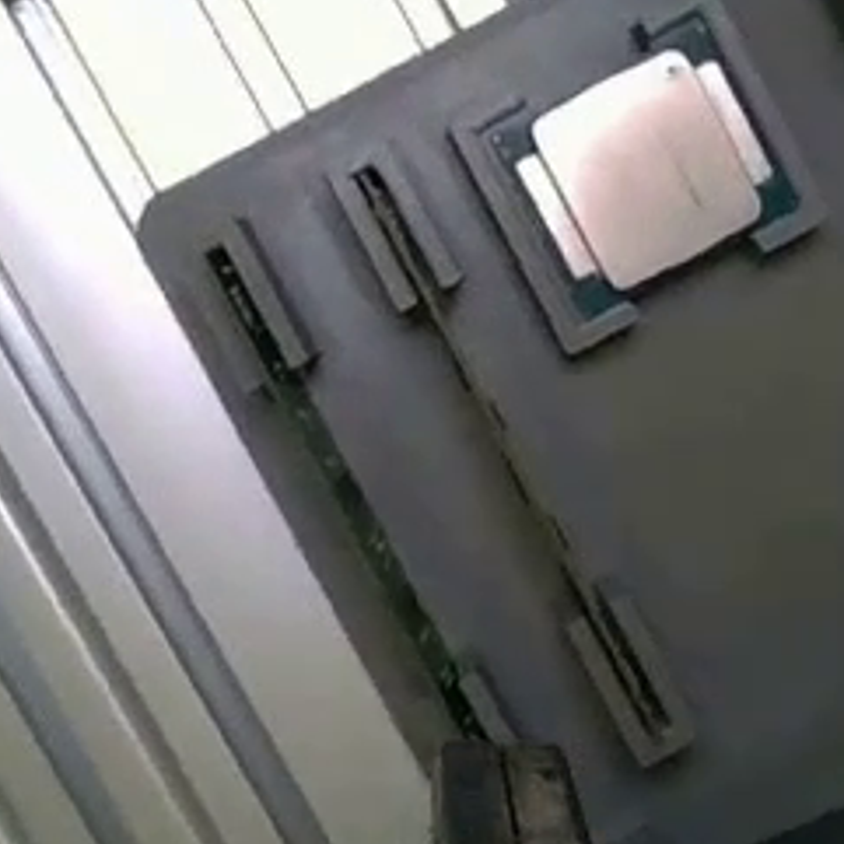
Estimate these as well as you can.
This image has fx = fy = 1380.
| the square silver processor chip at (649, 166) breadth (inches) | 2.0 |
